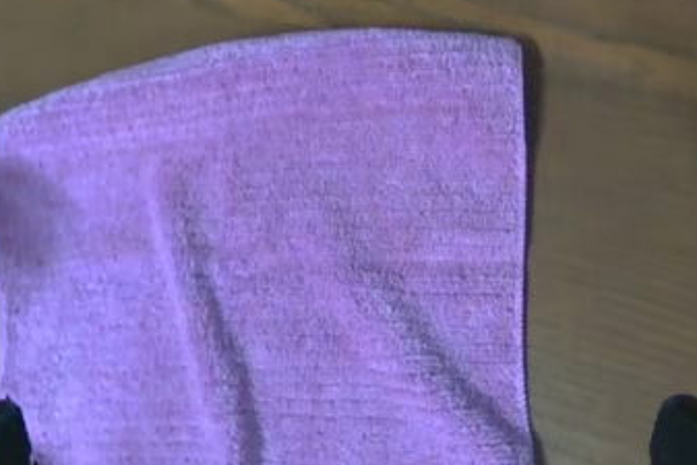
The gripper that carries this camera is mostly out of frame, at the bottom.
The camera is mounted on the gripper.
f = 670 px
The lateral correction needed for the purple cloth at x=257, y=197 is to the left.
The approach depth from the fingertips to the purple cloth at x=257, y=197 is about 239 millimeters.
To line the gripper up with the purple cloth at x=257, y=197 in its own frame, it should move 39 millimeters to the left and 66 millimeters down.
